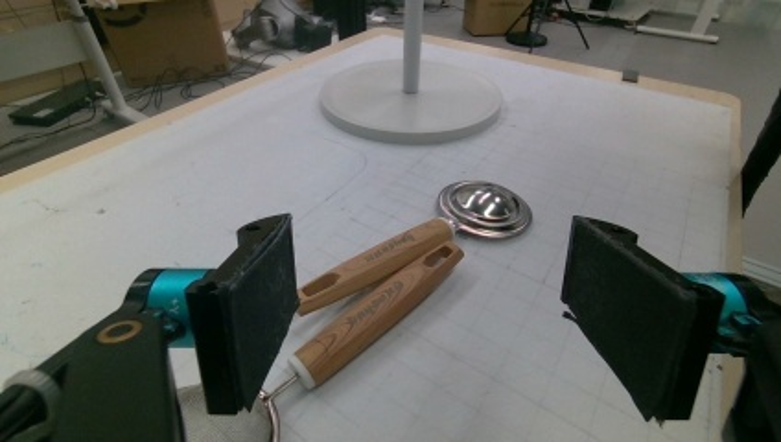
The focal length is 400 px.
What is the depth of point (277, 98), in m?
0.475
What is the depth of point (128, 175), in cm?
35.4
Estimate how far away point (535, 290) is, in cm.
25.6
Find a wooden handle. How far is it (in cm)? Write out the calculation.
Location: (360, 271)
Edges: (365, 251), (379, 279)
Size in the image = sqrt((379 - 365)^2 + (279 - 251)^2) = 31 px
Physical size ≈ 1.9 cm
Distance = focal length * physical size / size in the image = 400 * 1.9 / 31 = 24.5 cm
